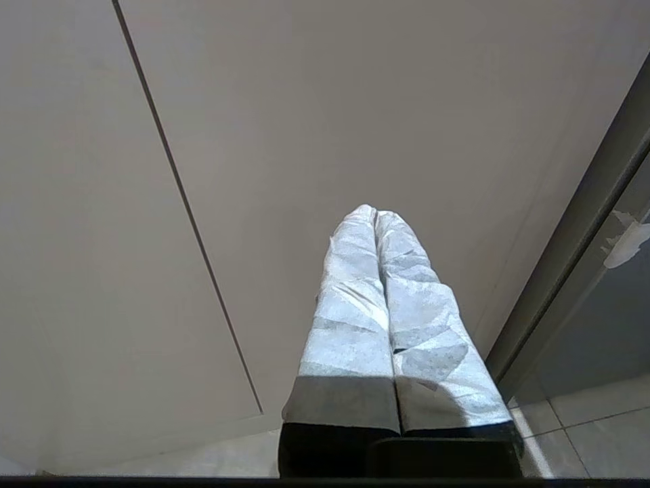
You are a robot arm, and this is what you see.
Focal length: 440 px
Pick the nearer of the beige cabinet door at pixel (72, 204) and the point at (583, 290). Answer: the beige cabinet door at pixel (72, 204)
